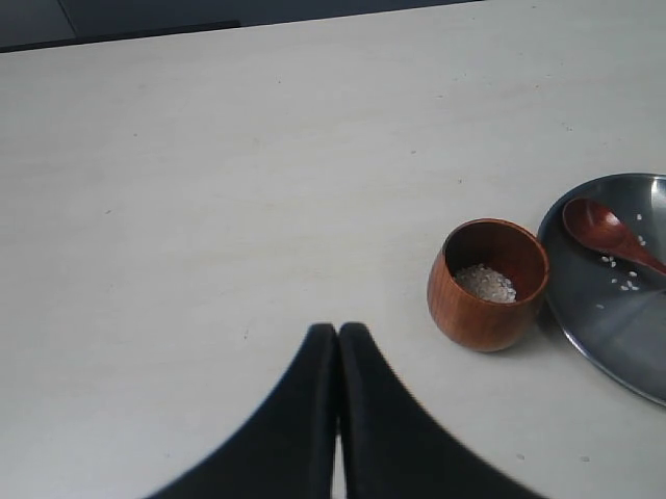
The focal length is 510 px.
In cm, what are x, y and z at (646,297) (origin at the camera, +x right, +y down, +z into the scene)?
(24.1, 5.5, 39.6)

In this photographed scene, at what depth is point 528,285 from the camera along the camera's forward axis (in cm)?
35.6

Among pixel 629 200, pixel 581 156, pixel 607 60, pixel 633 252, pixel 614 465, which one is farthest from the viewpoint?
pixel 607 60

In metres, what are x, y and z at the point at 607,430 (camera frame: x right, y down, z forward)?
(0.184, 0.137, 0.345)

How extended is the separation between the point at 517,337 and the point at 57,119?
0.492 m

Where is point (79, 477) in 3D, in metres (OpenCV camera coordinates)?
(-0.166, 0.166, 0.341)

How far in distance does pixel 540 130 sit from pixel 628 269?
16.4 centimetres

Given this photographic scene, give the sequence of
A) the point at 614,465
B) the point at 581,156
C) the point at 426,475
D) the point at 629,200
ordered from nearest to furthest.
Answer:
the point at 426,475, the point at 614,465, the point at 629,200, the point at 581,156

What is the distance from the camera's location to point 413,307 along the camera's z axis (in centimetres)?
40.1

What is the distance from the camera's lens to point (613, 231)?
16.54 inches

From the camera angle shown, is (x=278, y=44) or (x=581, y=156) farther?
(x=278, y=44)

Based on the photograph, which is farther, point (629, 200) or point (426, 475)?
point (629, 200)

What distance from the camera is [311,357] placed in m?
0.097

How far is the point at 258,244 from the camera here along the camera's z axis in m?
0.441

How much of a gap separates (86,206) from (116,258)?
70 millimetres

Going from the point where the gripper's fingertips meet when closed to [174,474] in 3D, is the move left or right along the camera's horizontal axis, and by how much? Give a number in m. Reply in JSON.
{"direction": "left", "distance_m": 0.104}

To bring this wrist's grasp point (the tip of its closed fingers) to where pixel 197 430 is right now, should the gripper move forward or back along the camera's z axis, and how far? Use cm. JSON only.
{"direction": "forward", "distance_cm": 23.5}

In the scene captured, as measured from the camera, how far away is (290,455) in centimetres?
6.7

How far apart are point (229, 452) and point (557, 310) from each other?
36.2 cm

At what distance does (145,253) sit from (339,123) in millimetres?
227

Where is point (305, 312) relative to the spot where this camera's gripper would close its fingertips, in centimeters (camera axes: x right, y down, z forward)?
(-2.2, 3.6, 28.2)

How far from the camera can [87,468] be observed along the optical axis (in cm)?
34.3

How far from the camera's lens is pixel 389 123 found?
1.707 feet

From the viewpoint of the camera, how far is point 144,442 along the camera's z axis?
0.352 metres

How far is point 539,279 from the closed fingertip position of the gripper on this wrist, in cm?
25.3

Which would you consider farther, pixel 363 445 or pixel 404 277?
pixel 404 277

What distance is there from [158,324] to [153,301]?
2.2 centimetres
